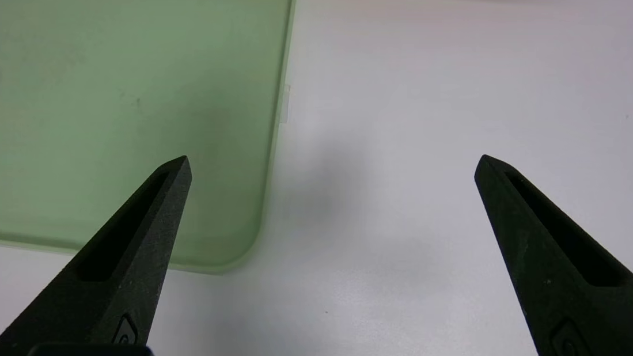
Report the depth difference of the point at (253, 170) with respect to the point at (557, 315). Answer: 187mm
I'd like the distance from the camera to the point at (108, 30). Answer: 287mm
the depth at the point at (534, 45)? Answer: 294mm
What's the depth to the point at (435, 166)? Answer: 271mm
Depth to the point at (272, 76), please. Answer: 282mm
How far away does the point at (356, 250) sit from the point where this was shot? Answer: 257mm
